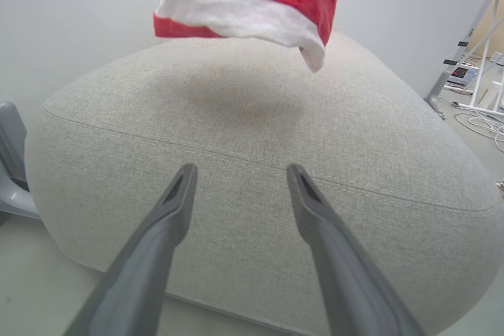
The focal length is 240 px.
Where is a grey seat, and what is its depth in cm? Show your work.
Position in the image: (218, 103)
Endpoints: (29, 184), (491, 184)
Span in pixels = 491 - 29 = 462 px
Actual span: about 49.4 cm
Depth = focal length * actual span / span in pixels = 240 * 49.4 / 462 = 25.7 cm
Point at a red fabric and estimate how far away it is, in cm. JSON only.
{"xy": [304, 1], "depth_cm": 16.1}
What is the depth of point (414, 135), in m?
0.243
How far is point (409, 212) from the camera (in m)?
0.194
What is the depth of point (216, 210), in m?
0.216
